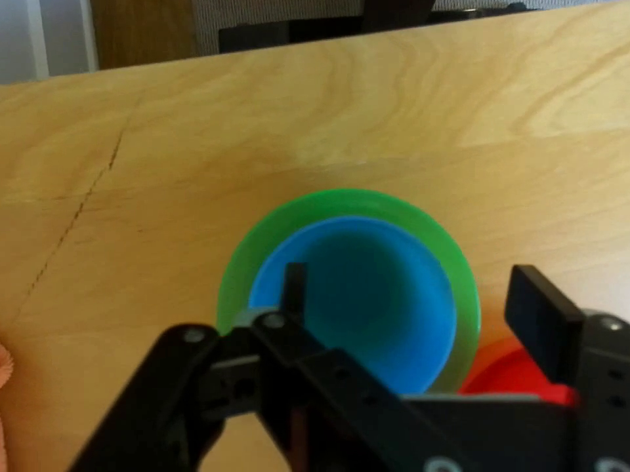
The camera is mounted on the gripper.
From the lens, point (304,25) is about thirty-six inches away.
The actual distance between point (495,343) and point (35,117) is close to eleven inches.
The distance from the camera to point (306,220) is nine inches.
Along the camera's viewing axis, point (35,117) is eleven inches out.
